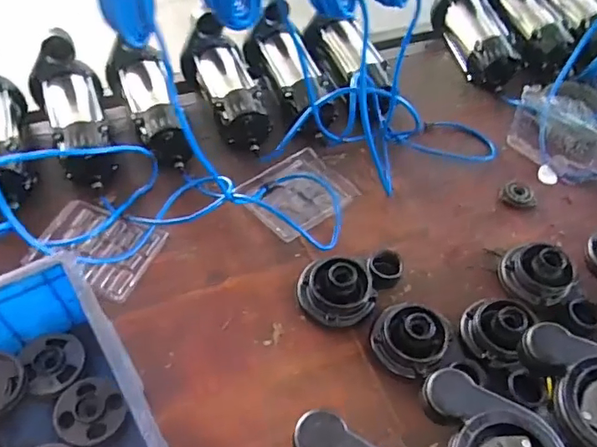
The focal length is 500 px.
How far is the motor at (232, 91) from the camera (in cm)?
94.6
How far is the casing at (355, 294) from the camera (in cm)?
76.0
